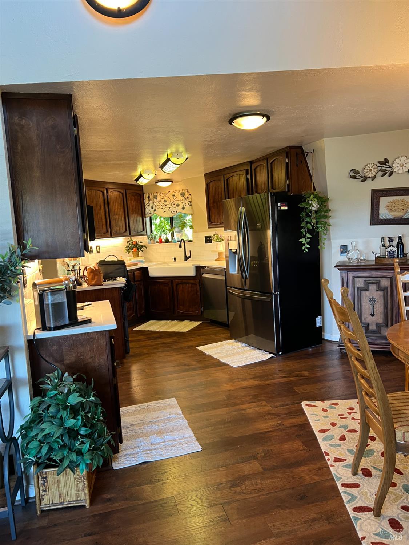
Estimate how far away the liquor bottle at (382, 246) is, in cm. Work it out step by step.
Edges: (382, 237), (382, 257)
Physical size ~ 22.0 cm
Size in pixels = 257 - 237 = 20 px
Focal length ~ 410 px
Depth = focal length * physical size / size in pixels = 410 * 22.0 / 20 = 451.0 cm
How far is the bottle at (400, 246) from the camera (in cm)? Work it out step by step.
Edges: (399, 235), (401, 258)
Physical size ~ 25.8 cm
Size in pixels = sqrt((401 - 399)**2 + (258 - 235)**2) = 23 px
Depth = focal length * physical size / size in pixels = 410 * 25.8 / 23 = 459.9 cm
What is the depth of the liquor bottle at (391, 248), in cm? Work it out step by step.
Edges: (391, 236), (391, 258)
Physical size ~ 24.1 cm
Size in pixels = 258 - 236 = 22 px
Depth = focal length * physical size / size in pixels = 410 * 24.1 / 22 = 449.1 cm
